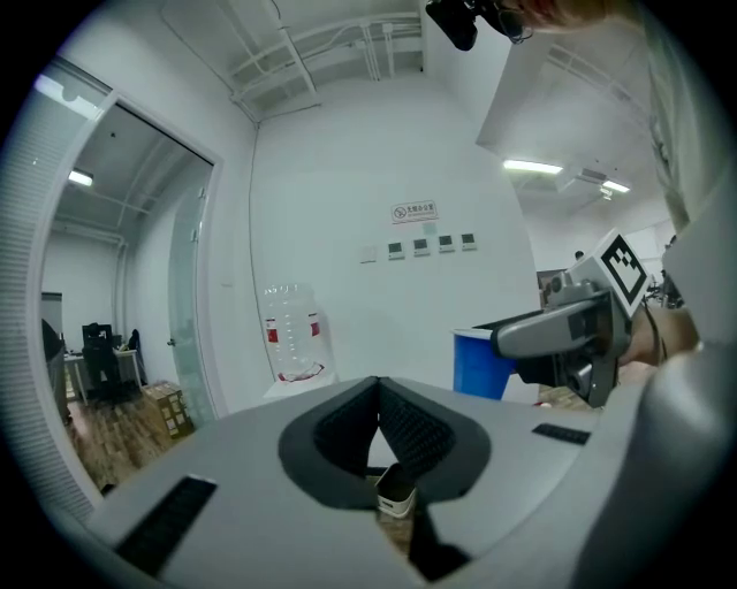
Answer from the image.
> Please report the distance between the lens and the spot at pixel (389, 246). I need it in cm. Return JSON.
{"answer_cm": 91.4}
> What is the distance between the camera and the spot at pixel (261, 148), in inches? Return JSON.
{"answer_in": 44.0}
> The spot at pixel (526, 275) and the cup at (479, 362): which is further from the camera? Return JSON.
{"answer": "spot at pixel (526, 275)"}
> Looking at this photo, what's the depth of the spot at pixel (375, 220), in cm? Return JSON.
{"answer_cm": 93.1}
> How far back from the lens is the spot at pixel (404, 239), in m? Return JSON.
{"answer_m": 0.902}
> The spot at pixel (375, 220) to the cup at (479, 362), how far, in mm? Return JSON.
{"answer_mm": 925}
